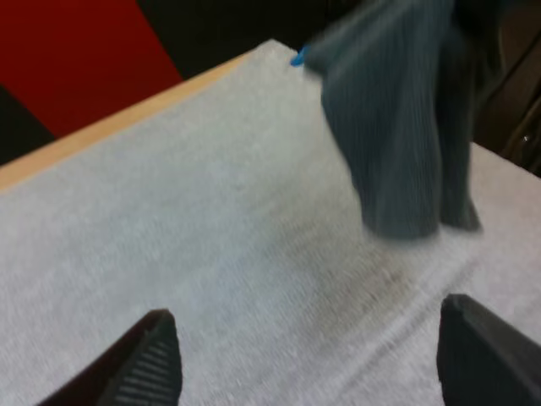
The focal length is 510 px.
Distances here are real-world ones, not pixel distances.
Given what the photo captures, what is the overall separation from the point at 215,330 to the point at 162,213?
0.165m

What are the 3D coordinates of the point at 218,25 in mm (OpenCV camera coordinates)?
(-131, -388, 1084)

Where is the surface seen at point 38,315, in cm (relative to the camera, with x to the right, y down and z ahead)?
(-22.8, 9.8, 48.9)

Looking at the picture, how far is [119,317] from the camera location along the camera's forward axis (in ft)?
1.606

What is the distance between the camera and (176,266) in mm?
533

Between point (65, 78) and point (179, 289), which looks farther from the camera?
point (65, 78)

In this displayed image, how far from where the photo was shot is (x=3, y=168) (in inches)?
24.84

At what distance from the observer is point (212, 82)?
77.1 cm

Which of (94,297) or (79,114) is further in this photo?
(79,114)

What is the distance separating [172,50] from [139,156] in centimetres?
47.4

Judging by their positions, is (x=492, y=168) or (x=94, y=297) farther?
(x=492, y=168)

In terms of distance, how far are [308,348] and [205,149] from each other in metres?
0.307

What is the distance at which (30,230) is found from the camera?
56.1 centimetres

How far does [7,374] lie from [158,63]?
0.734 metres

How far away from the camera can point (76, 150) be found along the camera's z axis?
2.160ft

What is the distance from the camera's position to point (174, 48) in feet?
3.427

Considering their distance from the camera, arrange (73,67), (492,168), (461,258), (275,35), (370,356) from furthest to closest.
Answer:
1. (275,35)
2. (73,67)
3. (492,168)
4. (461,258)
5. (370,356)

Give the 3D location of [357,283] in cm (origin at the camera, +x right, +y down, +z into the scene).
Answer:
(7.8, 7.4, 52.4)

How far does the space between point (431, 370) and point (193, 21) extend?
32.94 inches

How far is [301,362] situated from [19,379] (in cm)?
24.4

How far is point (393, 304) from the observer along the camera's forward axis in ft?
1.665

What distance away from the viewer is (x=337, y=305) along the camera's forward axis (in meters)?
0.505

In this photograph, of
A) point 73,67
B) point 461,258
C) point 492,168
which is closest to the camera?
point 461,258
